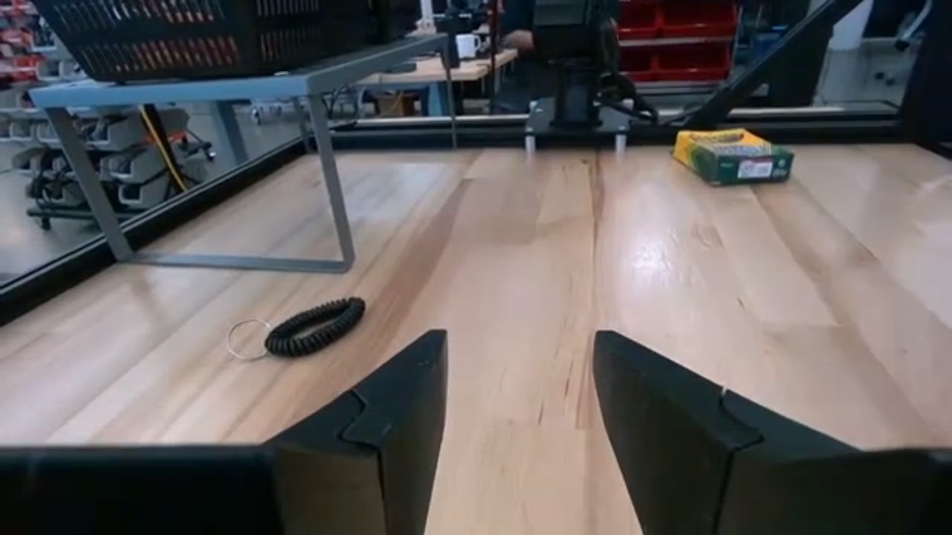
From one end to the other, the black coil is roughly 2.4 in.
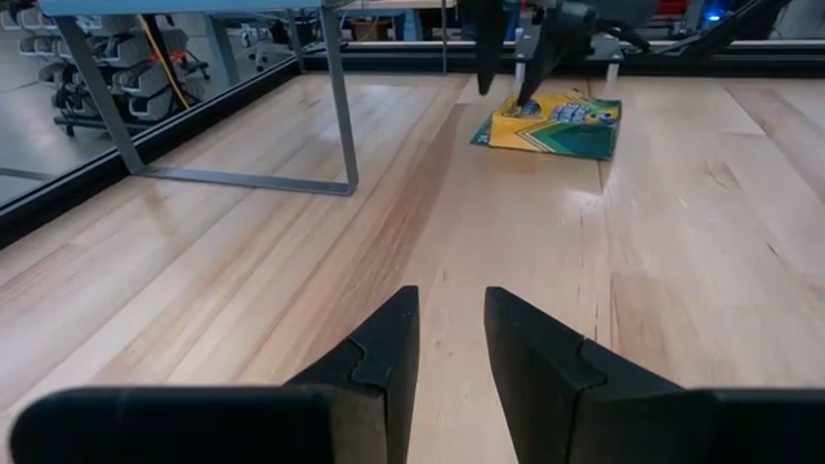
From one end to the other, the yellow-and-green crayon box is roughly 3.9 in.
